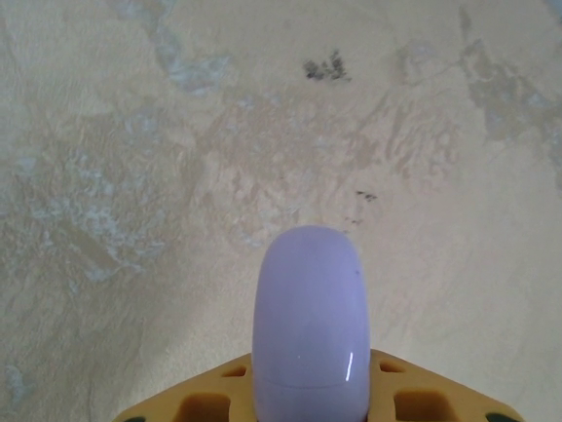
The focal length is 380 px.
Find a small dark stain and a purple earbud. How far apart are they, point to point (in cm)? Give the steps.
Small dark stain: pixel (332, 70), depth ≈ 20.9 cm
Purple earbud: pixel (310, 355), depth ≈ 5.7 cm
Offset in the image plane ≈ 10.8 cm
Depth offset = 20.9 - 5.7 = 15.2 cm
Total distance = sqrt(offset in the image plane^2 + depth offset^2) = sqrt(10.8^2 + 15.2^2) = 18.6 cm
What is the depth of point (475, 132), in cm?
26.1
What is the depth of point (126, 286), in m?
0.131
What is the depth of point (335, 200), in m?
0.185
